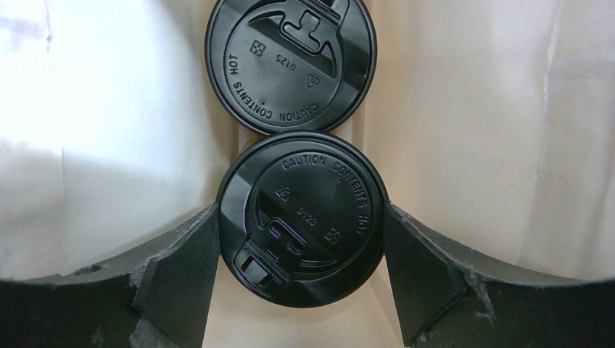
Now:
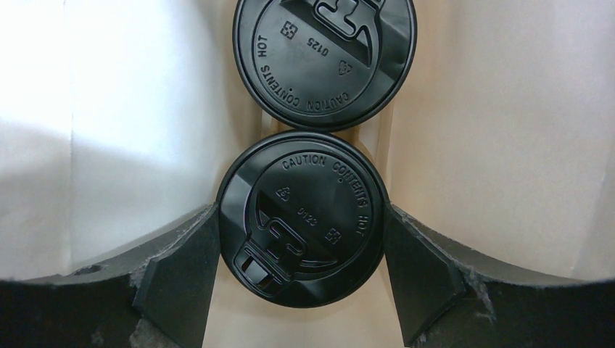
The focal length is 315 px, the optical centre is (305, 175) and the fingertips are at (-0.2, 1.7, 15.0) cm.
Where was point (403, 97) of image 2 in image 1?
[371, 103]
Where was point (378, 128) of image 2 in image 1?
[352, 132]
